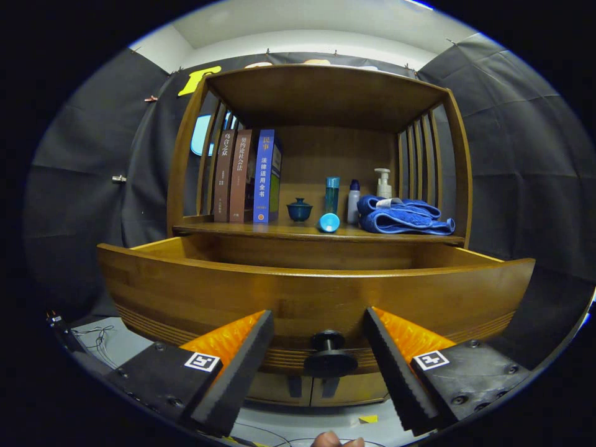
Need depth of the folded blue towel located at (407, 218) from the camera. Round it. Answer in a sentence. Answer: The folded blue towel located at (407, 218) has a depth from the camera of 33 cm.
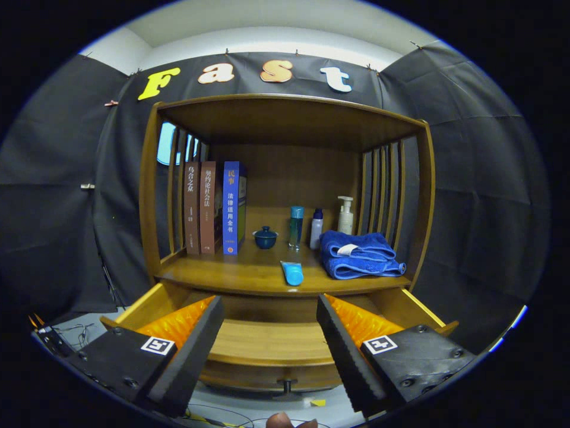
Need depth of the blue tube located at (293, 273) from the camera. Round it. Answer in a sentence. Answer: The blue tube located at (293, 273) has a depth from the camera of 35 cm.
